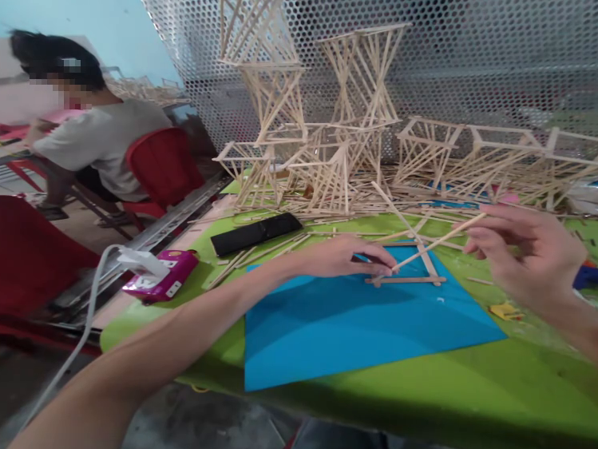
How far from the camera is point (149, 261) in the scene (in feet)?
1.155

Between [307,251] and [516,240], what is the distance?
0.228 m

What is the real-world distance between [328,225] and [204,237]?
23.7cm

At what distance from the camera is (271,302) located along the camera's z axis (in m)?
0.348

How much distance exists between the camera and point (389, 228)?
1.487 feet

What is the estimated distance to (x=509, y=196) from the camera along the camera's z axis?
0.482m

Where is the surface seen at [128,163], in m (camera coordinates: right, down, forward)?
(-0.718, -0.343, 1.156)

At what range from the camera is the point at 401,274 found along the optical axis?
356mm

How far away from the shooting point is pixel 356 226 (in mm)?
467

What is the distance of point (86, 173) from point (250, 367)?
180.7cm

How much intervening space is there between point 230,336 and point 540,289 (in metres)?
0.336

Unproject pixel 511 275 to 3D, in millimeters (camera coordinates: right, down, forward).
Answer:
(193, 61, 208)

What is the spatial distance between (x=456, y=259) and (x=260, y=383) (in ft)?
1.107

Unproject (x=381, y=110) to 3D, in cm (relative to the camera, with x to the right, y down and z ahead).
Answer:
(15.3, -27.7, 45.4)

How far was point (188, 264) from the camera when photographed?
0.412 m

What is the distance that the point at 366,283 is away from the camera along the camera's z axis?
352 mm

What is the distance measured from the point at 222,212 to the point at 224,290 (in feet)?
1.000

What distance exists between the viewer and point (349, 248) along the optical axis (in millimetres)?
314
